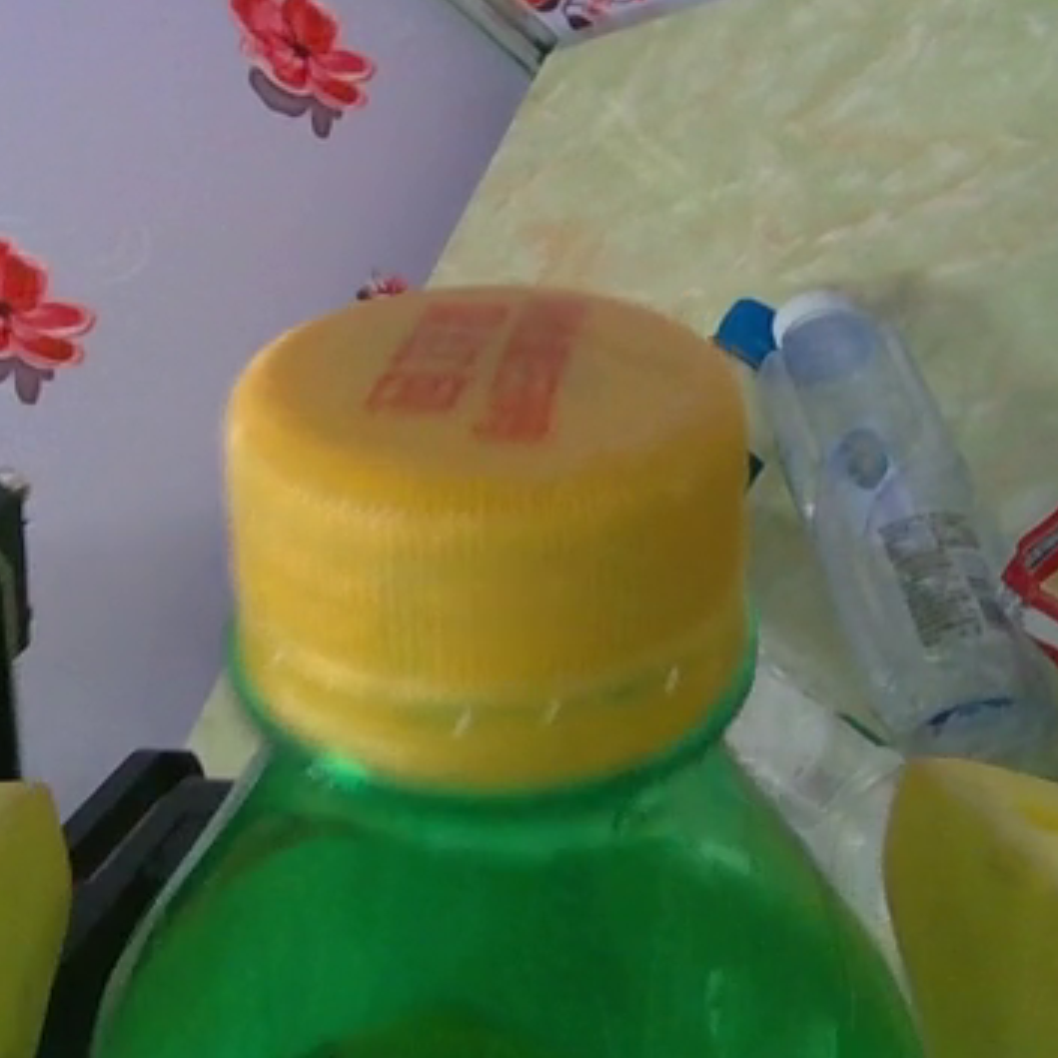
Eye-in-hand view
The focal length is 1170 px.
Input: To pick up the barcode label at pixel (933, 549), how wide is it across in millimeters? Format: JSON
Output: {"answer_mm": 25}
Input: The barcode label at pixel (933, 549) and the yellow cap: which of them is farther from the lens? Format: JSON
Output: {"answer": "barcode label"}
